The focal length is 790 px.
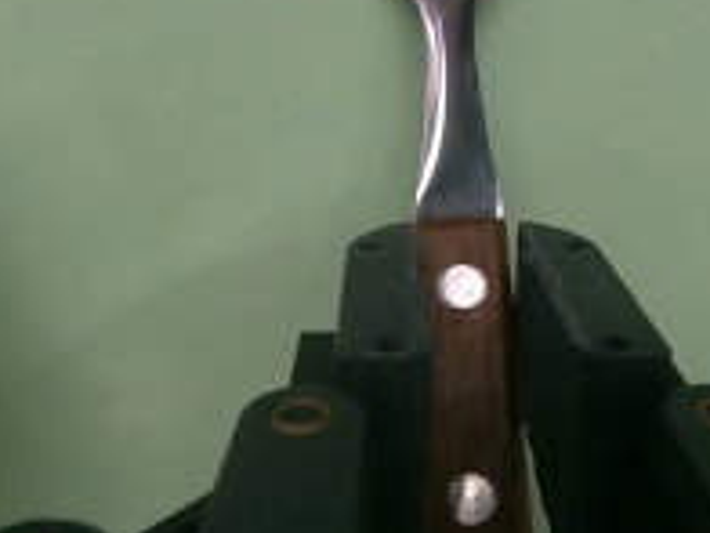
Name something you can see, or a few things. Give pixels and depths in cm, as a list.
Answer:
- fork (458, 74): 11.6 cm

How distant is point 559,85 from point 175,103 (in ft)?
0.24

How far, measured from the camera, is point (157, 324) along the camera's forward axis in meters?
0.13

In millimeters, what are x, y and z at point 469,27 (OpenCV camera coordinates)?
(18, -38, 123)

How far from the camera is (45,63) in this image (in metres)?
0.14

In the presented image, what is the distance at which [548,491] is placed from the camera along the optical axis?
3.23 inches

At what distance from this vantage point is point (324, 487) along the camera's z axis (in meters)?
0.06

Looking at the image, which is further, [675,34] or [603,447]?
[675,34]

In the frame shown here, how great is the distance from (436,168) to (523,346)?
28mm

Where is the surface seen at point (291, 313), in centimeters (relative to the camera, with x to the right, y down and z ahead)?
(-1.0, 0.8, 13.3)

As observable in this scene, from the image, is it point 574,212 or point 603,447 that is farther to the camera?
point 574,212

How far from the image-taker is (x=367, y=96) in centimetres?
14.5

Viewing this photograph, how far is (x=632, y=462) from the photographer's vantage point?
7.5cm

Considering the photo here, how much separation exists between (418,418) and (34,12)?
4.28 inches

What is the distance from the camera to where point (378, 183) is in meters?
0.14

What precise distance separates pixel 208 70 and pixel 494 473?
89 millimetres

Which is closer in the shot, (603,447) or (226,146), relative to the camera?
(603,447)

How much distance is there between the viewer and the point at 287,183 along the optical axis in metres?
0.14
